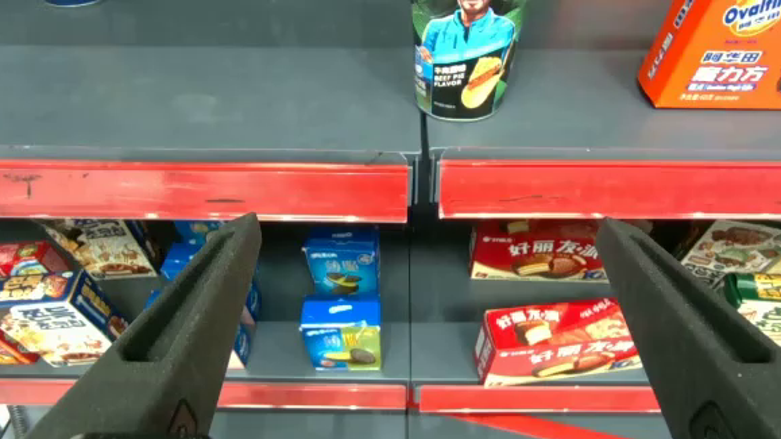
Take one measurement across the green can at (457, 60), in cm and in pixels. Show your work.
True size: about 6.3 cm
Edge pixels: (414, 60), (511, 60)
Apparent size = 511 - 414 = 97 px
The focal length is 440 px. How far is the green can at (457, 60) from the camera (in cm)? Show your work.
Depth = focal length * true size / apparent size = 440 * 6.3 / 97 = 28.6 cm
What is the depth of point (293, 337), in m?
0.608
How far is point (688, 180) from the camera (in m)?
0.289
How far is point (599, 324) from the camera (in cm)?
52.3
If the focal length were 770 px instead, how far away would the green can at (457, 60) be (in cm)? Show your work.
Depth = focal length * true size / apparent size = 770 * 6.3 / 97 = 50.0 cm
